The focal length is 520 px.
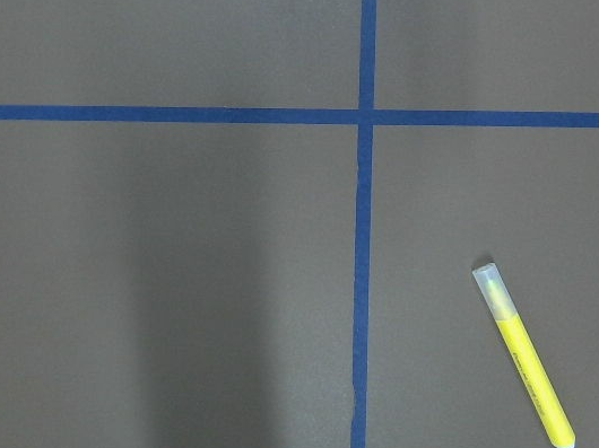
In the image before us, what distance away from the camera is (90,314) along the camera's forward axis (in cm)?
36.6

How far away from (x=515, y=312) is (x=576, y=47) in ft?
0.589

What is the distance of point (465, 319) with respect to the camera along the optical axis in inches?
13.90

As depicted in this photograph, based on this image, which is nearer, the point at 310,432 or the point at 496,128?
the point at 496,128

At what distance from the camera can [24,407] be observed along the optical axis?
0.373 m

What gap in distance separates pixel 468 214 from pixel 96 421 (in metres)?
0.294

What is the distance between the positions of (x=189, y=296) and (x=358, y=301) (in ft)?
0.381

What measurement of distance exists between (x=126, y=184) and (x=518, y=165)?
0.264 meters

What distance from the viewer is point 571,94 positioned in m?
0.338

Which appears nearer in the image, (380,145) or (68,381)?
(380,145)

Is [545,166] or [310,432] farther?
[310,432]

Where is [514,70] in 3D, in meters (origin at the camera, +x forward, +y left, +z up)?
(0.338, -0.143, 0.102)

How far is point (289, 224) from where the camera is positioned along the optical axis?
1.161 ft

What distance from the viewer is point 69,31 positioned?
0.351 m

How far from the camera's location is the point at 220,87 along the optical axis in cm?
34.9

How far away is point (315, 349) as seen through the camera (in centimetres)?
36.0

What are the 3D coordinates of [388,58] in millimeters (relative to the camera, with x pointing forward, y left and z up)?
(342, -59, 110)

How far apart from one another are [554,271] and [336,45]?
0.211m

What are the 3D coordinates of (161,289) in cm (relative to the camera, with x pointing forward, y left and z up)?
(36.2, 9.5, -4.5)

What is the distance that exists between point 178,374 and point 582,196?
30.0 cm

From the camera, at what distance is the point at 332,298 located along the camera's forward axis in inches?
14.03
